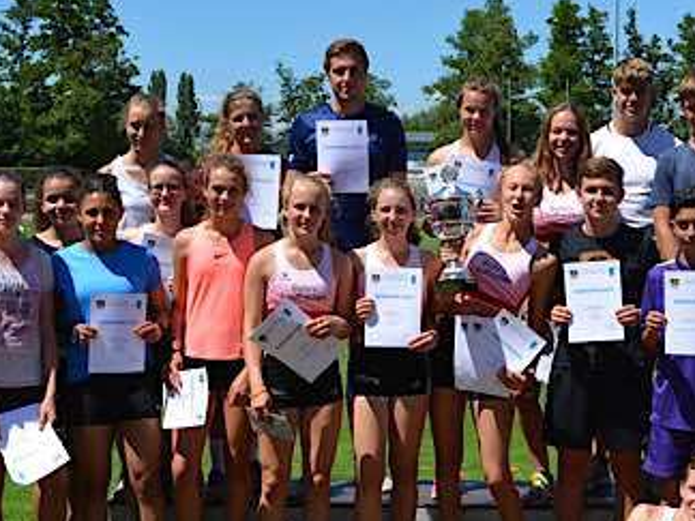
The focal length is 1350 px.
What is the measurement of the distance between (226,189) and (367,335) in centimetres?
100

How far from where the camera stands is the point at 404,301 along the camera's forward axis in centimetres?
648

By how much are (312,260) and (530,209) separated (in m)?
1.11

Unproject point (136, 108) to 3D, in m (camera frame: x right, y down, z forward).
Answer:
(-1.17, -0.85, 7.62)

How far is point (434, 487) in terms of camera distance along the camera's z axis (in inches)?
300

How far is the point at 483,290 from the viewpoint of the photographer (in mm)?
6625

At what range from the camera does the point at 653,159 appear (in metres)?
7.18

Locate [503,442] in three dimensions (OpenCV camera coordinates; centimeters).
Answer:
(77, 91, 665)

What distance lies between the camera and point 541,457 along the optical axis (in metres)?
7.86

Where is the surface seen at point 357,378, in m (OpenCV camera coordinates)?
(0.05, 0.58, 6.60)

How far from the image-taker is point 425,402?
6.64m

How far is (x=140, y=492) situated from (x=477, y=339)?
5.93 ft

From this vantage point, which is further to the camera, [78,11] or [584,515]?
[78,11]

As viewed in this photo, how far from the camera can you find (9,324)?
6399 mm

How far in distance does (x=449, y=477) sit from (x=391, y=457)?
38 centimetres

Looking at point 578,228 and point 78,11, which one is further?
point 78,11

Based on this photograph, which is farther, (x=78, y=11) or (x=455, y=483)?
(x=78, y=11)

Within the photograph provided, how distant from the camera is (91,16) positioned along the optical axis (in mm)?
80665

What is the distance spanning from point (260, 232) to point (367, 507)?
1.52 m

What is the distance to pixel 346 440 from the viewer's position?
11166 mm

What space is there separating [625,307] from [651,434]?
0.64 m
